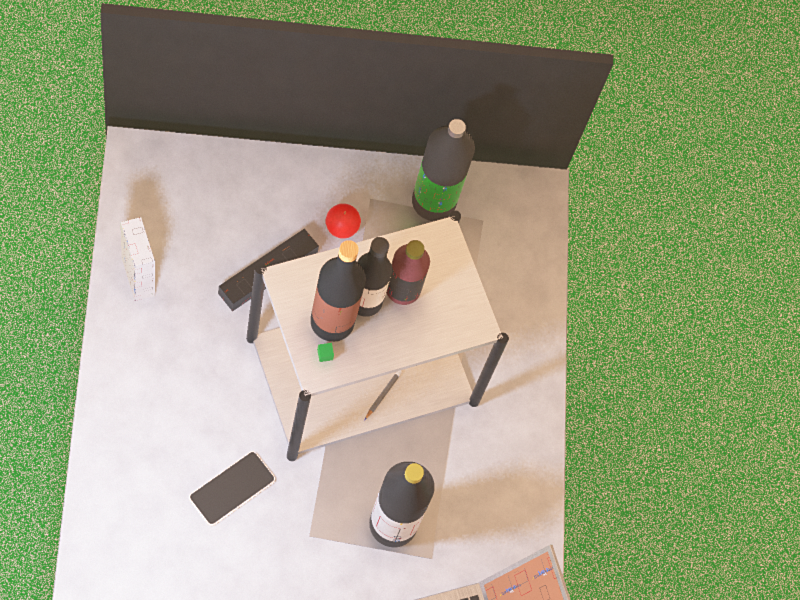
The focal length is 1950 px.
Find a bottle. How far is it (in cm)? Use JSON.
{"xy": [408, 273], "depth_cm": 323.6}
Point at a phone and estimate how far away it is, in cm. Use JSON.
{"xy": [231, 488], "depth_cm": 352.2}
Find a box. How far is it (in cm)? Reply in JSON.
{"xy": [285, 251], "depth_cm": 367.9}
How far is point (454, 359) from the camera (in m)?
3.660
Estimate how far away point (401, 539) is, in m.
3.476
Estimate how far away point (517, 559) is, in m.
3.543
